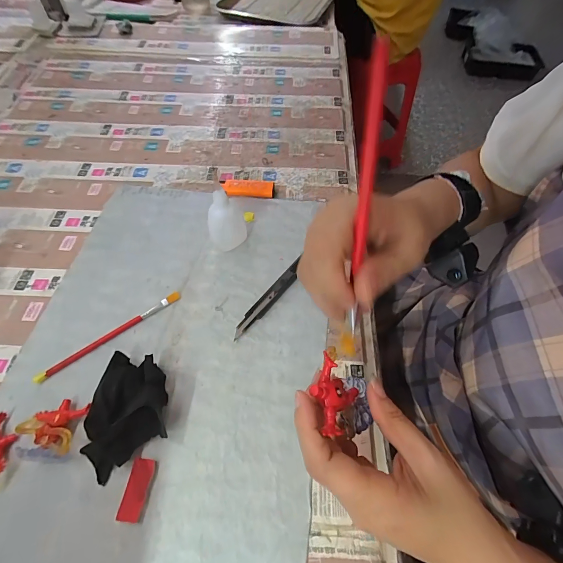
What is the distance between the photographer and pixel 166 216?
423mm

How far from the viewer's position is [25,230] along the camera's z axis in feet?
1.353

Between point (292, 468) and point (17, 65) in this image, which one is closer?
point (292, 468)

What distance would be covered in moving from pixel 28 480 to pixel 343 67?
0.742m

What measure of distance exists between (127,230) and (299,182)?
0.792 feet

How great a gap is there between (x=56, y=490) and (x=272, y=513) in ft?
0.592

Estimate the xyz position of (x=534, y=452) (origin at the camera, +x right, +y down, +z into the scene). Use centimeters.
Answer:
(16.7, 11.3, 21.0)

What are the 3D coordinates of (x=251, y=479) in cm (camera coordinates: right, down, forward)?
(-2.5, 16.6, 26.6)

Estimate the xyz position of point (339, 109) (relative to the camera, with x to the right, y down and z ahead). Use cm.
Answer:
(9.9, -29.3, 54.2)

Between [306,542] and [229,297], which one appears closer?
[306,542]

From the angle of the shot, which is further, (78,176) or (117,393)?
(78,176)

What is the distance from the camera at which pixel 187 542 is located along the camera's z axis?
243 mm

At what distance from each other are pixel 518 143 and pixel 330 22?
65.8cm

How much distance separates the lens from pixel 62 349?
0.327 metres

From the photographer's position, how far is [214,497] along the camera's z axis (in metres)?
0.260

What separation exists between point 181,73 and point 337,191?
416 mm

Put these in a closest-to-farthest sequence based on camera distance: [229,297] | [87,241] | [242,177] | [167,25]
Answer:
[229,297] < [87,241] < [242,177] < [167,25]

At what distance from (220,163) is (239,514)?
42.9cm

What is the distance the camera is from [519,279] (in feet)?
0.751

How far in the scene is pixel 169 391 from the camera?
306mm

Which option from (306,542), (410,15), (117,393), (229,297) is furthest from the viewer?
(410,15)

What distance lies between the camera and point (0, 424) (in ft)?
0.938

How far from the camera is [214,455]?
0.907 feet
